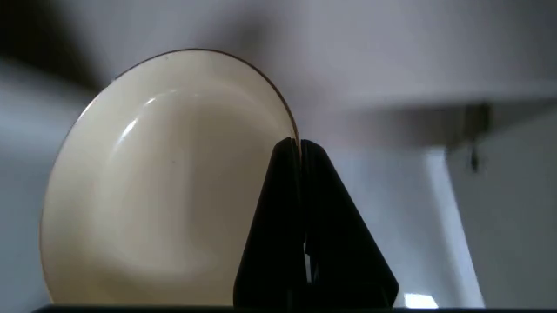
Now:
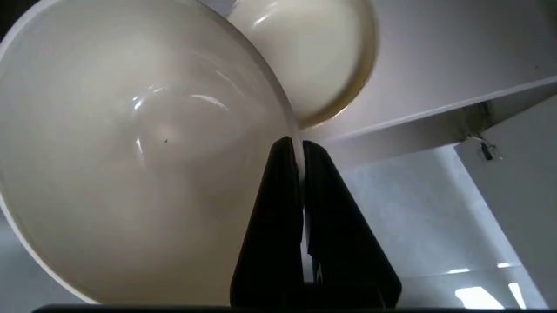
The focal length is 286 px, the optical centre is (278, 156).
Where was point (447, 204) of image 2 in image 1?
[422, 213]
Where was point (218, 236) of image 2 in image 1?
[206, 157]
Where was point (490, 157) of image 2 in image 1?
[476, 171]
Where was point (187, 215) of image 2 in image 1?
[178, 131]
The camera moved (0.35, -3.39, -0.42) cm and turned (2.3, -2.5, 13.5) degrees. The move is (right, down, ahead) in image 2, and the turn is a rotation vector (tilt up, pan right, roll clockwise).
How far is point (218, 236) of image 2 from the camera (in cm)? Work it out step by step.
Match in image 1: (206, 157)
Lens distortion: small
With the camera's turn undone = (206, 157) rotated by (-2.3, 2.5, -13.5) degrees = (222, 184)
Parallax in y = 184 - 236 = -52 px
Pixels from centre = 184 - 156 = 28 px
Depth = (focal length · move down - pixels from centre · move ahead) / parallax = (286 · (-3.39) - 28 · (-0.42)) / (-52) = (-969.54 - (-11.76)) / (-52) = -957.78 / (-52) = 18.4 cm
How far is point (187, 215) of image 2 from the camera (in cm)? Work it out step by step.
Match in image 1: (178, 131)
Lens distortion: small
With the camera's turn undone = (178, 131) rotated by (-2.3, 2.5, -13.5) degrees = (190, 165)
Parallax in y = 165 - 215 = -50 px
Pixels from centre = 165 - 156 = 9 px
Depth = (focal length · move down - pixels from centre · move ahead) / parallax = (286 · (-3.39) - 9 · (-0.42)) / (-50) = (-969.54 - (-3.78)) / (-50) = -965.76 / (-50) = 19.3 cm
